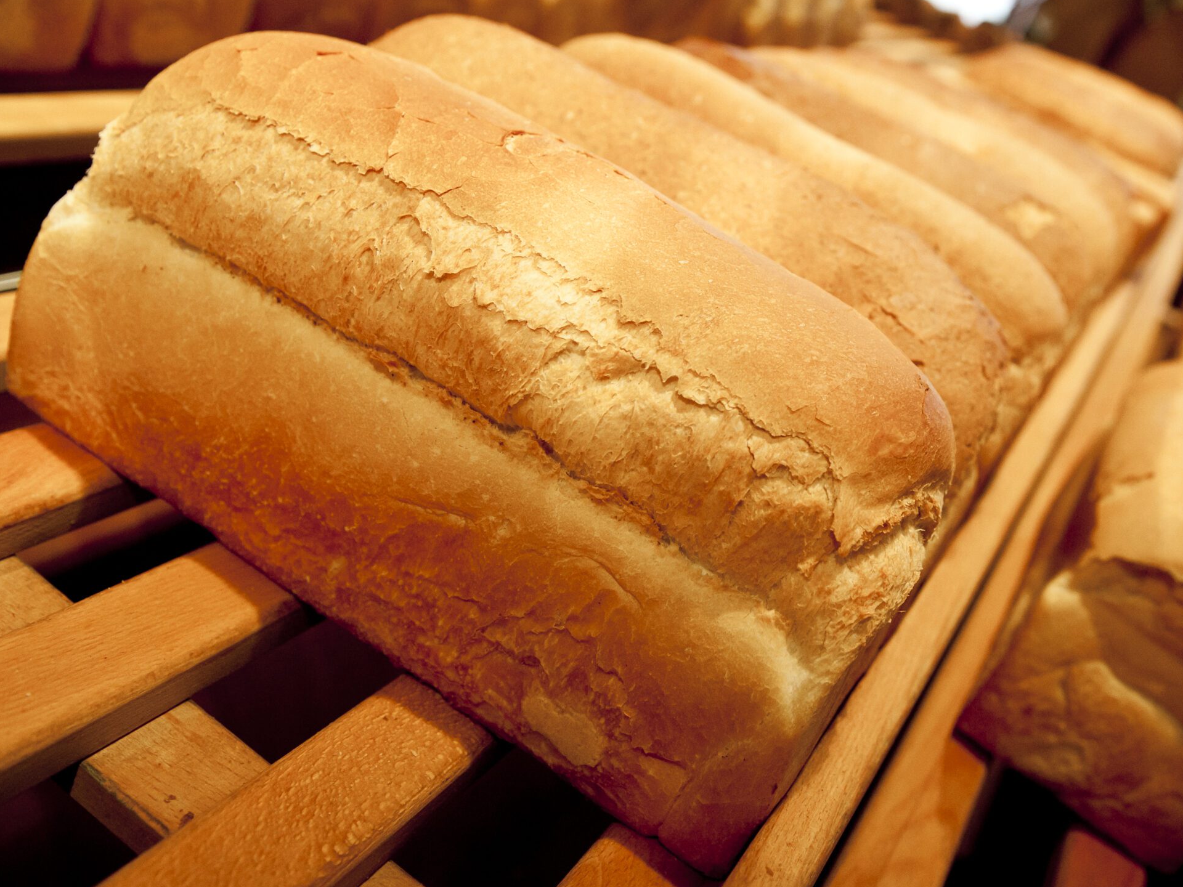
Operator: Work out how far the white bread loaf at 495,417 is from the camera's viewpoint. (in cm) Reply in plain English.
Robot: The white bread loaf at 495,417 sits 29.1 centimeters from the camera.
